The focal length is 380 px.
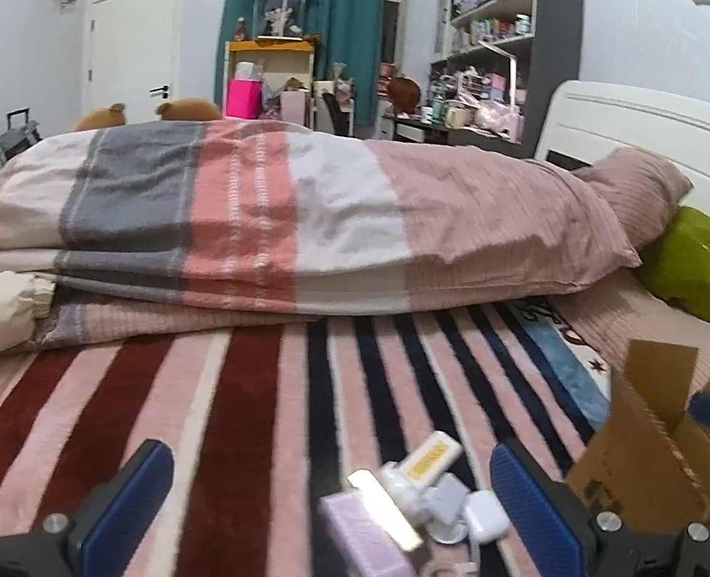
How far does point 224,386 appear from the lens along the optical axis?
1.322ft

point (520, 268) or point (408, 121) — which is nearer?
point (520, 268)

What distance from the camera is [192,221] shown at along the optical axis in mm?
475

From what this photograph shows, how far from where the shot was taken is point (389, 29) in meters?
2.449

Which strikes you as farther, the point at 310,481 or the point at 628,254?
the point at 628,254

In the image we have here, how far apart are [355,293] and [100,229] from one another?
37.6 centimetres

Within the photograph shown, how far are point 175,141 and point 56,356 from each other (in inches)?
15.20

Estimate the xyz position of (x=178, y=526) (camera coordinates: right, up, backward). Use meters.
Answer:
(-0.144, -0.192, -0.238)

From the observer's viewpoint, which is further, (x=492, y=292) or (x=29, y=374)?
(x=492, y=292)

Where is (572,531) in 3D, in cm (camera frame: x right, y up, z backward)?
(5.2, -5.3, -6.2)

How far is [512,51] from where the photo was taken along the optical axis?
1.471 meters

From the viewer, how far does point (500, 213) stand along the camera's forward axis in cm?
57.6

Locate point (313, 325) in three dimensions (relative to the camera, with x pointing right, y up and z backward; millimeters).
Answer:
(-60, -54, -545)

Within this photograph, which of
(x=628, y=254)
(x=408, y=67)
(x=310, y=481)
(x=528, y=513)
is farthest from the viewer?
(x=408, y=67)

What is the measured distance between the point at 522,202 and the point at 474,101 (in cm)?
123.7

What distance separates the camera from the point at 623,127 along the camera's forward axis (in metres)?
0.916

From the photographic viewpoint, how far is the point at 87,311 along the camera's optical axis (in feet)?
1.382

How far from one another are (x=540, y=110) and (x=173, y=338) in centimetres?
158.7

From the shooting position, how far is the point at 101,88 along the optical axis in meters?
2.292

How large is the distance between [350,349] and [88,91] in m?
3.365

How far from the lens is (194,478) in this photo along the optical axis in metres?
0.285

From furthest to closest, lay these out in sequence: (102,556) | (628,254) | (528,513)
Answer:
(628,254), (528,513), (102,556)

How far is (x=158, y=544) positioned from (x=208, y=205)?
43.5 cm
